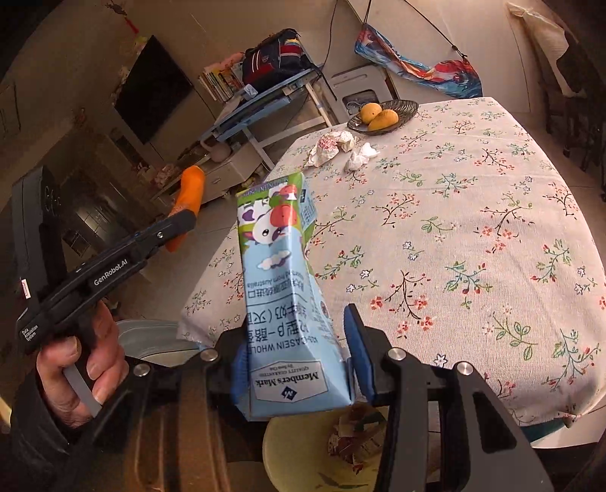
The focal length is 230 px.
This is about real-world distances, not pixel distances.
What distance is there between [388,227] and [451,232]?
0.215ft

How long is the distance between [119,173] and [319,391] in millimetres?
4151

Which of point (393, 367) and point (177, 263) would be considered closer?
point (393, 367)

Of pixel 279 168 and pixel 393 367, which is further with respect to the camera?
pixel 279 168

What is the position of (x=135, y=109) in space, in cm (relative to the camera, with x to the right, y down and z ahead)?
(-175.2, -151.5, 159.4)

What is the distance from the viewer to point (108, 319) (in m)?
0.138

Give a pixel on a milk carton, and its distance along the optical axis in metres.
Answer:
[280, 273], 0.091 metres

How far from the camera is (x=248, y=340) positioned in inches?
3.35

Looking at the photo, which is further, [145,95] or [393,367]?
[145,95]

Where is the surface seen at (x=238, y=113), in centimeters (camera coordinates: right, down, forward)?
(-35.2, -76.8, 106.8)

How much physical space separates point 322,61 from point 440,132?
128.2 cm

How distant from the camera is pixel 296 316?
81 millimetres

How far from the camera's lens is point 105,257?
93mm

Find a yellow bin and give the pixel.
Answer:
[303, 454]

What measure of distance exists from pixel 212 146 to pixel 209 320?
5.265 feet

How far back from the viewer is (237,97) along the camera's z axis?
3.782 feet

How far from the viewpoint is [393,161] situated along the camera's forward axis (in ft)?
0.948

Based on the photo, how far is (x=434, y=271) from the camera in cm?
16.2

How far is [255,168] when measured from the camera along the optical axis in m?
1.676
